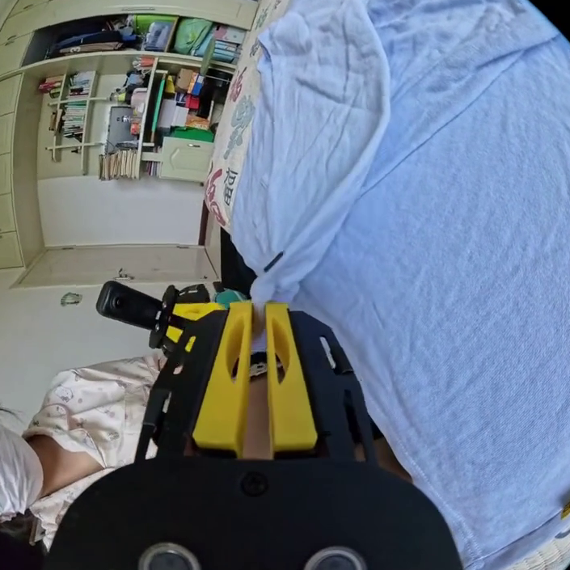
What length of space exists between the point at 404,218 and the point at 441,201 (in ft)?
0.17

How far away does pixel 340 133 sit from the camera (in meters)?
0.33

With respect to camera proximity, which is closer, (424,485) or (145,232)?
(424,485)

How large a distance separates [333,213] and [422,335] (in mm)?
210

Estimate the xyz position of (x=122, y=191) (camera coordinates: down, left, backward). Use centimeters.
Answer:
(-176.4, 277.7, -322.7)

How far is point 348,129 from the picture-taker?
1.037ft

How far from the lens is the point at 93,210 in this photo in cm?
311.1

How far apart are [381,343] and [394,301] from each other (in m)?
0.06

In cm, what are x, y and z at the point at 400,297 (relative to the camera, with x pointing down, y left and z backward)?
(1.3, -14.5, -26.8)

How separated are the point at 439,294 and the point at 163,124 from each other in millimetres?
4398

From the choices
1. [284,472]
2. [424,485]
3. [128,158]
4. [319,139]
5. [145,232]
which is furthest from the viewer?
[145,232]

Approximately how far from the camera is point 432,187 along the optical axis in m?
0.23

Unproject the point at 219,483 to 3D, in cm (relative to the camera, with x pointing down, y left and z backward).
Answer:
(4.7, 1.4, -4.0)

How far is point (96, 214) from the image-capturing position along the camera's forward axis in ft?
10.42

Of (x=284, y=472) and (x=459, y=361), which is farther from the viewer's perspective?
(x=459, y=361)

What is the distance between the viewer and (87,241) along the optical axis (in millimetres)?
3297

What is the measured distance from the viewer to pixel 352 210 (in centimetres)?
32.7

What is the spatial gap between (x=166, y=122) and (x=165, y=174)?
37.48 inches

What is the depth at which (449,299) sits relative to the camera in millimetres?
217

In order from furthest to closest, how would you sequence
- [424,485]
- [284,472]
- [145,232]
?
1. [145,232]
2. [424,485]
3. [284,472]

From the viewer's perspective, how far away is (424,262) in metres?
0.24

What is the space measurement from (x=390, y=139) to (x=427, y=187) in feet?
0.27
